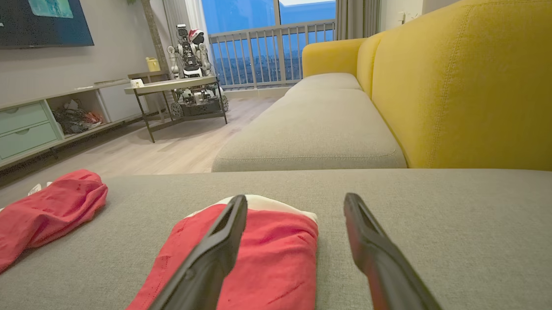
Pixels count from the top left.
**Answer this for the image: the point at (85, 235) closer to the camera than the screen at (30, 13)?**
yep

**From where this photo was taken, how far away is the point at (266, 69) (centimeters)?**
around 363.1 centimeters

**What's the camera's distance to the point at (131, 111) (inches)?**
around 99.5 inches

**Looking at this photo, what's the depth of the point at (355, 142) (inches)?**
around 25.3 inches

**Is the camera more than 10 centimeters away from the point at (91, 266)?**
yep

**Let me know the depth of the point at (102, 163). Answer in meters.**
around 1.799 meters

